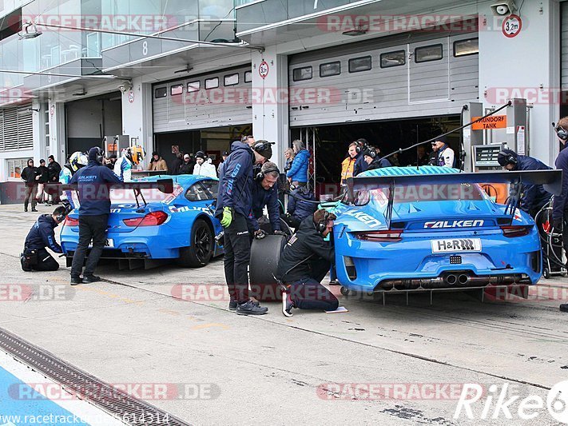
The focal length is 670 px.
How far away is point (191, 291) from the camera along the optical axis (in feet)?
27.0

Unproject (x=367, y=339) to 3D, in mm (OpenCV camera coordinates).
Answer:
(731, 1101, 5840)

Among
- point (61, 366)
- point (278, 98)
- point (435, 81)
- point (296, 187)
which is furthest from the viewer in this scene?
point (278, 98)

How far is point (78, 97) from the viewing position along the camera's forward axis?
28.2 m

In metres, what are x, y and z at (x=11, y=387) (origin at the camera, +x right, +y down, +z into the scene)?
(-1.92, 1.23, 4.68)

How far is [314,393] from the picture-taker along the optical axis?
4.44m

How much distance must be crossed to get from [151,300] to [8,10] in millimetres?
29568

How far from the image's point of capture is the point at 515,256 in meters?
6.18

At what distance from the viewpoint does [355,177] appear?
6.12m

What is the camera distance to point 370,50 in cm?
1593

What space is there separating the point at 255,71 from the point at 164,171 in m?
3.79

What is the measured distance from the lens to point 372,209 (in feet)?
22.3

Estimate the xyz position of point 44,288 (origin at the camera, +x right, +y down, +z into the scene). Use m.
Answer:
(-3.10, 0.98, 8.60)

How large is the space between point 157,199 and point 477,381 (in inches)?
230

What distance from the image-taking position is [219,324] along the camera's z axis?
6.49 meters

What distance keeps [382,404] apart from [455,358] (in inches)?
46.7

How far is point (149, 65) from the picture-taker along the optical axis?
21.0 m

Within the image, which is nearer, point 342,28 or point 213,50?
point 342,28

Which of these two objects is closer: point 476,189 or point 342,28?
point 476,189

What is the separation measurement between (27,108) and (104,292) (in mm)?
27316

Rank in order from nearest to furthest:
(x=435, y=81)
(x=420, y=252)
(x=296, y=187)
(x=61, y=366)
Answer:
1. (x=61, y=366)
2. (x=420, y=252)
3. (x=296, y=187)
4. (x=435, y=81)

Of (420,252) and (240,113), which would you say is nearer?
(420,252)

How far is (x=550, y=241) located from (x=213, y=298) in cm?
413
